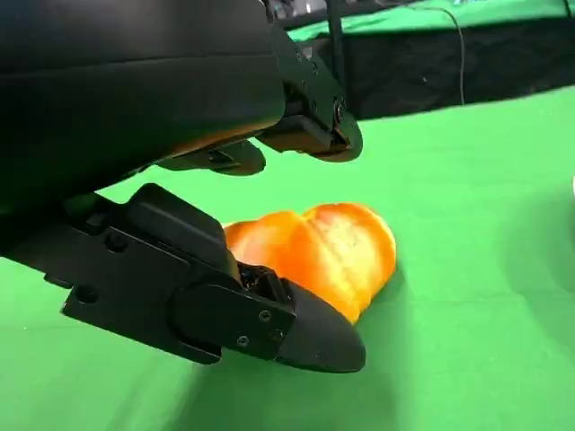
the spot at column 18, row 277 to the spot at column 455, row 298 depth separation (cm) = 11
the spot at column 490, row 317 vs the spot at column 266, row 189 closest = spot at column 490, row 317
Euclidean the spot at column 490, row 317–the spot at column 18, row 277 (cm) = 33
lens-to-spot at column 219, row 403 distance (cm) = 14
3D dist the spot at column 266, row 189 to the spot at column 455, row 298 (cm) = 21
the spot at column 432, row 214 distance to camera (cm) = 23
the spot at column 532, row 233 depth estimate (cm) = 20
